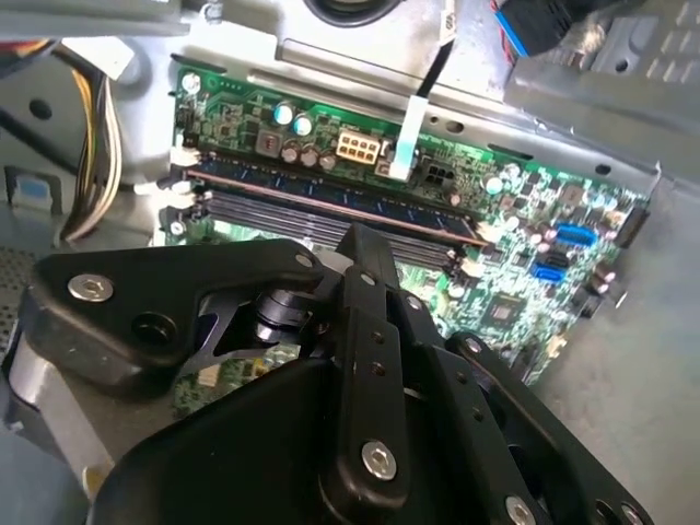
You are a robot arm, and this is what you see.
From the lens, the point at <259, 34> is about 189 mm away.
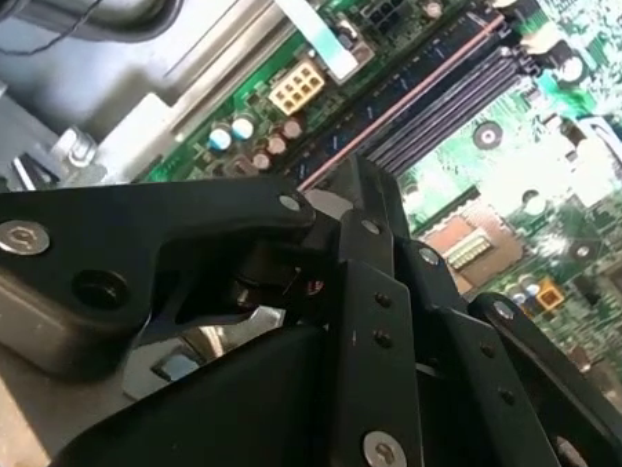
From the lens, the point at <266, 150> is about 206 mm away.
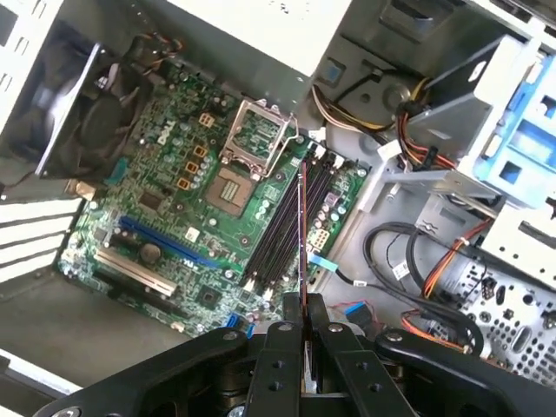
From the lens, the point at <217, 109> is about 346 mm away.
